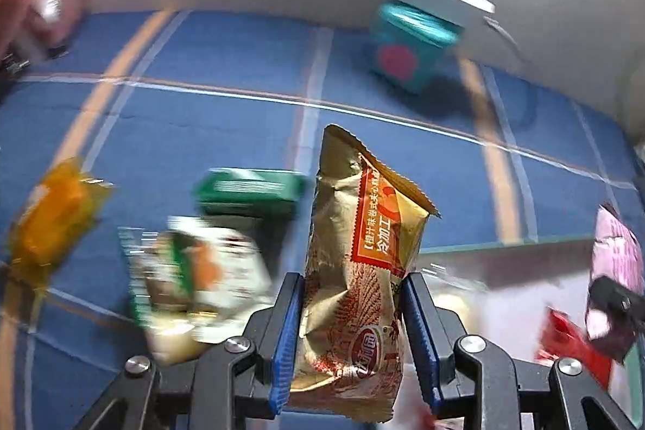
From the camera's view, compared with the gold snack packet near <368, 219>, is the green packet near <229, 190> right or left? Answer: Left.
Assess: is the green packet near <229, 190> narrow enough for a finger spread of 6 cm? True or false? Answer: True.
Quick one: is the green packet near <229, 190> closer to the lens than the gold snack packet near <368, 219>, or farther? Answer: Farther.
